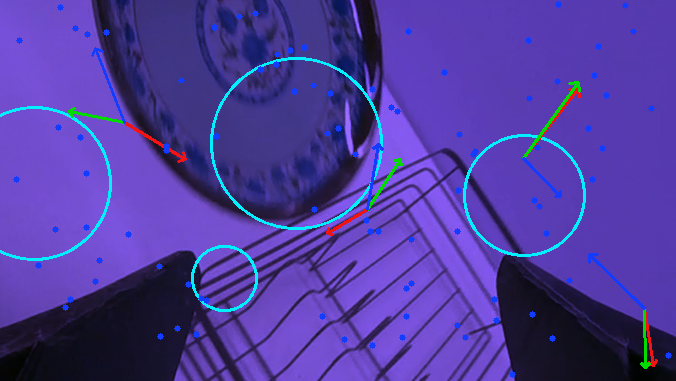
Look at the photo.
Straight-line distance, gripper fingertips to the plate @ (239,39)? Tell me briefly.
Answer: About 11.7cm.
